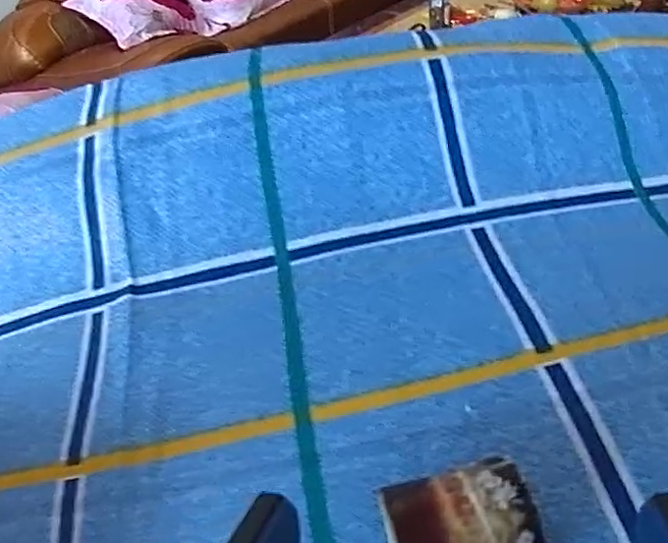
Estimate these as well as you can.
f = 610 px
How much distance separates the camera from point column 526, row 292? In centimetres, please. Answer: approx. 20.4 cm
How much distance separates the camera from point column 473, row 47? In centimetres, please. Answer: approx. 25.6 cm
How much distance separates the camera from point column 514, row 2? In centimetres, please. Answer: approx. 171.7 cm
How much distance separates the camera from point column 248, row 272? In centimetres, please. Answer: approx. 23.4 cm
